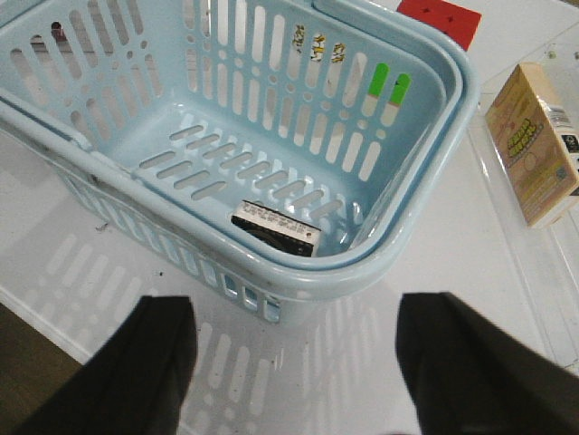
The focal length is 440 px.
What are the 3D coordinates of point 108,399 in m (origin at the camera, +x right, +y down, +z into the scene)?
(-0.030, 0.033, 0.076)

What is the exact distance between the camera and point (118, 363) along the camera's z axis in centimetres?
8.5

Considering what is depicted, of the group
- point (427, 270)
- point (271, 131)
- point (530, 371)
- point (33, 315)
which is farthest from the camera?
point (271, 131)

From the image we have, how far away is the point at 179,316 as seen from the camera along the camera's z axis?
0.330 ft

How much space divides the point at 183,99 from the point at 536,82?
37.4 cm

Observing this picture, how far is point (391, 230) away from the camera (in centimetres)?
23.3

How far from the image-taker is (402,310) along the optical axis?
0.109 meters

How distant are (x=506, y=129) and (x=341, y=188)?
0.653 ft

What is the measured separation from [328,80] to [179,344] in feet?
1.090

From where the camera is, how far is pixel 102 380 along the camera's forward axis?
0.265ft

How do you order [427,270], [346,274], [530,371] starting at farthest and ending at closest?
[427,270], [346,274], [530,371]

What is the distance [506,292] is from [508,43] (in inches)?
15.06

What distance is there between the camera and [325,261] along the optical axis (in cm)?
21.7

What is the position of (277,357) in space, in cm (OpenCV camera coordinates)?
(-0.8, 12.6, 37.6)

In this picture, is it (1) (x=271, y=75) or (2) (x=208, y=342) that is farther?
(1) (x=271, y=75)

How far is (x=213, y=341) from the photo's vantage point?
1.240 ft

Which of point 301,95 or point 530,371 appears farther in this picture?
point 301,95

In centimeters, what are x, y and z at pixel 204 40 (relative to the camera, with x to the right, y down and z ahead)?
(-7.9, -15.9, 42.8)

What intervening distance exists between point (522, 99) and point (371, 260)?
34.7 cm

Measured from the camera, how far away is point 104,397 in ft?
0.251

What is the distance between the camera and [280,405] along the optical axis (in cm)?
35.7

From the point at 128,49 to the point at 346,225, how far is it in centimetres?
26.3

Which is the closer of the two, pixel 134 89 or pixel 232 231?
pixel 232 231
